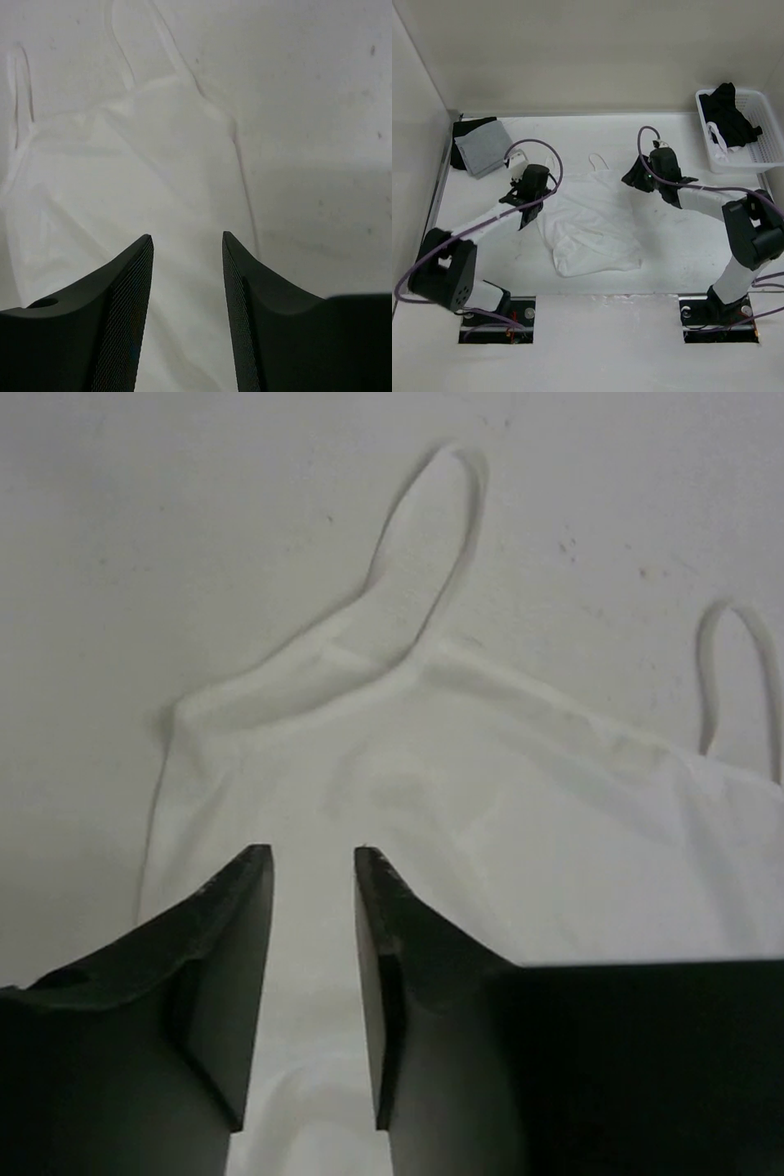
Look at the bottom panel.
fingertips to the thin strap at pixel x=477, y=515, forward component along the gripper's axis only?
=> 178 millimetres from the fingertips.
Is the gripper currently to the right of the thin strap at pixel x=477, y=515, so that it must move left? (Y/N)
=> N.
